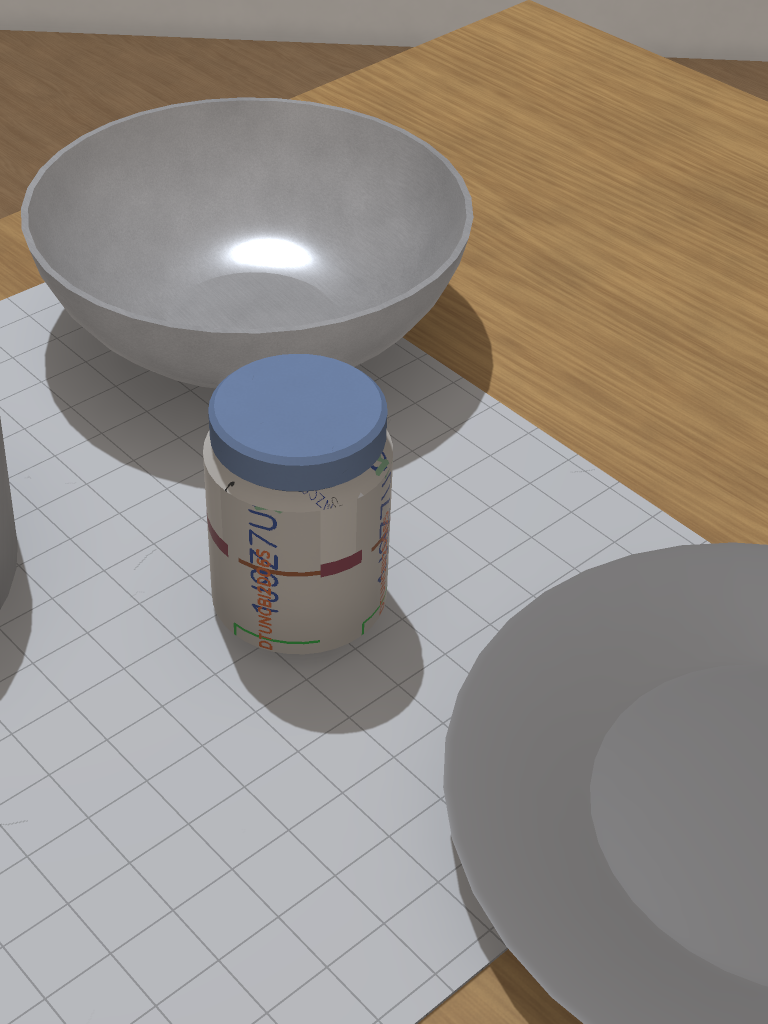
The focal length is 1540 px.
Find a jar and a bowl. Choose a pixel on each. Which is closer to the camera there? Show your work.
Jar: pixel (298, 502), depth ~ 51.1 cm
Bowl: pixel (246, 233), depth ~ 75.5 cm
Depths: 51.1 < 75.5
Answer: jar
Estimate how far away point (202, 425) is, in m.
0.66
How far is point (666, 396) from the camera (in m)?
0.69
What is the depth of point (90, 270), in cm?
70.5
